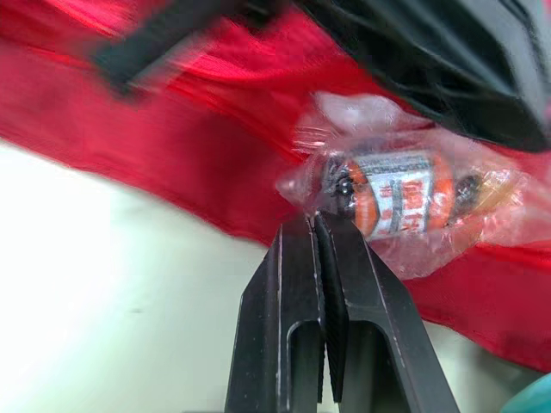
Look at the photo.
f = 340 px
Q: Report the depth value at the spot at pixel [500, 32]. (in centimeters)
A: 6.2 cm
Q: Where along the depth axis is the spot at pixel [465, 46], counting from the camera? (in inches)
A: 2.5 in
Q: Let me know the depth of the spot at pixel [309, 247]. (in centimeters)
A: 7.2 cm
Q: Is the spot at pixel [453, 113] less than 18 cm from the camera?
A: yes
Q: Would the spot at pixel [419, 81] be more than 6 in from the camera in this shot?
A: no
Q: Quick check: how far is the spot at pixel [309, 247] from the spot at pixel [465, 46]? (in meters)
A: 0.050 m
